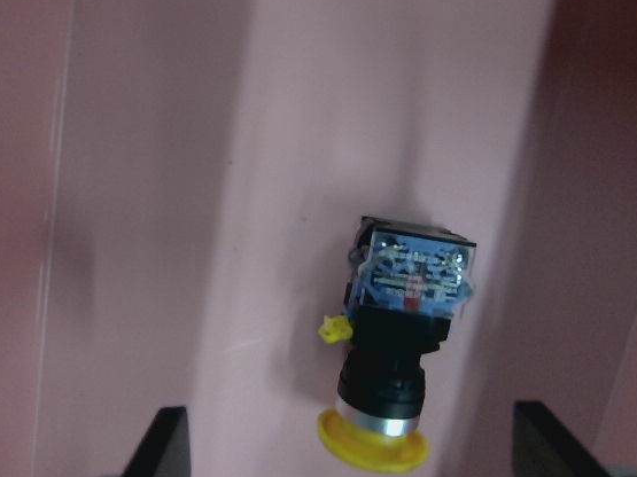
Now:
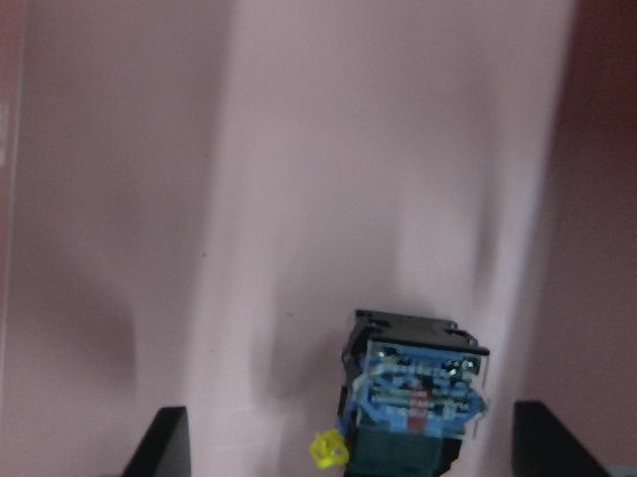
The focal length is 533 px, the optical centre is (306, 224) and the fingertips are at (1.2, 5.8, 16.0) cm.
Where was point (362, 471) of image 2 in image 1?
[363, 346]
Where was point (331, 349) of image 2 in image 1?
[339, 251]
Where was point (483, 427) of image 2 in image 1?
[469, 310]
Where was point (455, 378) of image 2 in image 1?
[446, 266]
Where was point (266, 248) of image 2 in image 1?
[286, 159]
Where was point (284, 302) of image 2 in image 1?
[299, 208]
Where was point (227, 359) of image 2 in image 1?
[249, 258]
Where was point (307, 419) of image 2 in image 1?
[316, 311]
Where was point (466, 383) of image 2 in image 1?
[455, 271]
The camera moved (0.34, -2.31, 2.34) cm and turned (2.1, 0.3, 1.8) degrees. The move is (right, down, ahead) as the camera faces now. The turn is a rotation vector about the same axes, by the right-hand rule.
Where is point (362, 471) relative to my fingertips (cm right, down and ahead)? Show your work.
Match in image 1: (363, 346)
Lens distortion: small
With the camera's turn undone = (363, 346) rotated by (-2.1, -0.3, -1.8) degrees = (365, 365)
Disparity in y = 365 − 471 = -106 px
Pixels from centre = 365 − 224 = 141 px
Depth = (focal length × move down − pixels from centre × move ahead) ÷ disparity = (533 × (-2.31) − 141 × 2.34) ÷ (-106) = (-1231.23 − 329.94) ÷ (-106) = -1561.17 ÷ (-106) = 14.7 cm
Right of the camera = (x − centre x) × depth ÷ focal length = (362 − 306) × 14.7 ÷ 533 = 1.5 cm
Down from the camera = (y − centre y) × depth ÷ focal length = (471 − 224) × 14.7 ÷ 533 = 6.8 cm
Offset = (right, down, depth) − fingertips = (1.5, 6.8, 14.7) − (1.2, 5.8, 16.0) = (0.3, 1.0, -1.3) cm
If I closed now, would that point be between the fingertips? yes
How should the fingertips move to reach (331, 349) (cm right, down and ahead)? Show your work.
Match in image 1: (339, 251)
Lens distortion: small
With the camera's turn undone = (339, 251) rotated by (-2.1, -0.3, -1.8) degrees = (337, 270)
Disparity in y = 270 − 349 = -79 px
Pixels from centre = 270 − 224 = 46 px
Depth = (focal length × move down − pixels from centre × move ahead) ÷ disparity = (533 × (-2.31) − 46 × 2.34) ÷ (-79) = (-1231.23 − 107.64) ÷ (-79) = -1338.87 ÷ (-79) = 16.9 cm
Right of the camera = (x − centre x) × depth ÷ focal length = (331 − 306) × 16.9 ÷ 533 = 0.8 cm
Down from the camera = (y − centre y) × depth ÷ focal length = (349 − 224) × 16.9 ÷ 533 = 4.0 cm
Offset = (right, down, depth) − fingertips = (0.8, 4.0, 16.9) − (1.2, 5.8, 16.0) = (-0.4, -1.8, 0.9) cm
If I closed now, would that point be between the fingertips? maybe
